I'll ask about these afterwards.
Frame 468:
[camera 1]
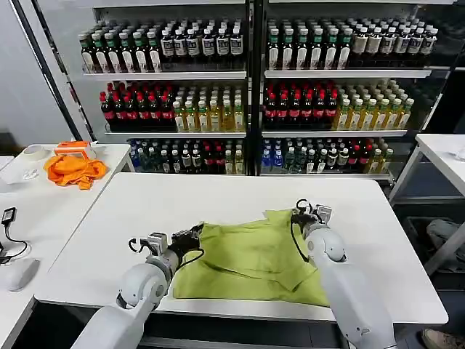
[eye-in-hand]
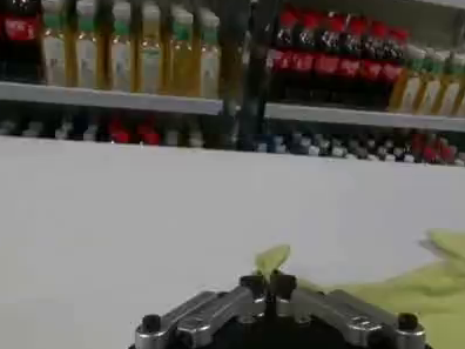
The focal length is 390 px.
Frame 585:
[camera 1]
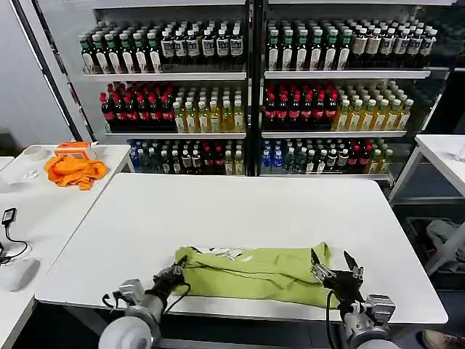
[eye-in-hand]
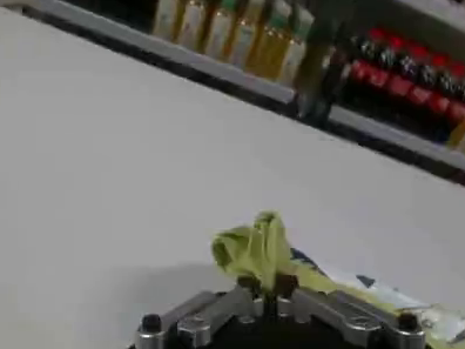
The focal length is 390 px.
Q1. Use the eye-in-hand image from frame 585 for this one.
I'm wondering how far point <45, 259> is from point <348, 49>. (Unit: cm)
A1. 93.1 centimeters

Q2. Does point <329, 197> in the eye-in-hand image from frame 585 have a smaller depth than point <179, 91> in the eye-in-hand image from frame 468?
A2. yes

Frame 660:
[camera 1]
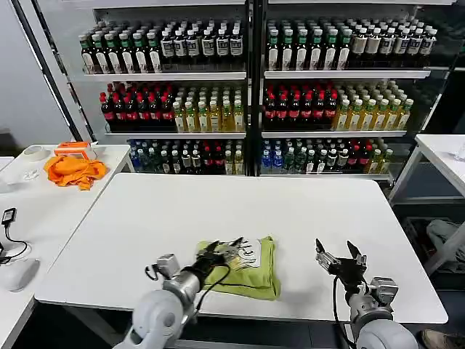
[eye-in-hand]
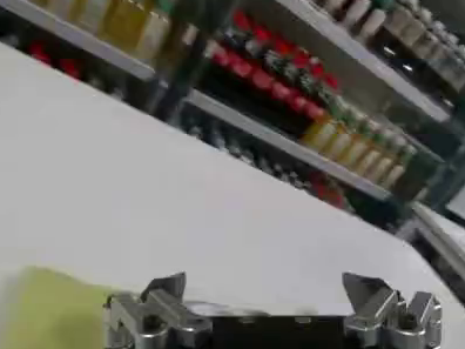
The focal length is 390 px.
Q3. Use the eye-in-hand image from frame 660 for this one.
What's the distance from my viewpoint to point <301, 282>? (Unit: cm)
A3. 44.0 centimeters

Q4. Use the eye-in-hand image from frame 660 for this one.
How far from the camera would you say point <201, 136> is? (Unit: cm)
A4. 129.6 centimeters

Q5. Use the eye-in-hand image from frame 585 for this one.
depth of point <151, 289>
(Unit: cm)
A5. 23.1 centimeters

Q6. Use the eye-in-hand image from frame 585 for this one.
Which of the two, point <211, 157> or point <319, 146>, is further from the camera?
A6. point <319, 146>

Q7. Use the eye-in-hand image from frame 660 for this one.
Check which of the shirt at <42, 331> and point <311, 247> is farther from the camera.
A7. point <311, 247>

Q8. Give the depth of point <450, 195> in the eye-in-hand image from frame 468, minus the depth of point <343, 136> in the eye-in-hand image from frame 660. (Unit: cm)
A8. -78.2 centimeters

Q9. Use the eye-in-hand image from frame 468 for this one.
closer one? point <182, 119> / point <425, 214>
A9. point <425, 214>

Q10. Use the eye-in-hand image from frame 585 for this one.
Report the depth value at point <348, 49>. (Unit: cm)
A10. 98.0 centimeters

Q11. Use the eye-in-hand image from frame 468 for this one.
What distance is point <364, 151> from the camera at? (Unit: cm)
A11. 127.6 centimeters

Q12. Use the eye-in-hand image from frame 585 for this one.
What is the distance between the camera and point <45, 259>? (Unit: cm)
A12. 22.2 centimeters

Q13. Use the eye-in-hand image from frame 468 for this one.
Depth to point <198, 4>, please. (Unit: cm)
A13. 116.9 centimeters

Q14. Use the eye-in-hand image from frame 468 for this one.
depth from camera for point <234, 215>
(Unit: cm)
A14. 39.5 centimeters

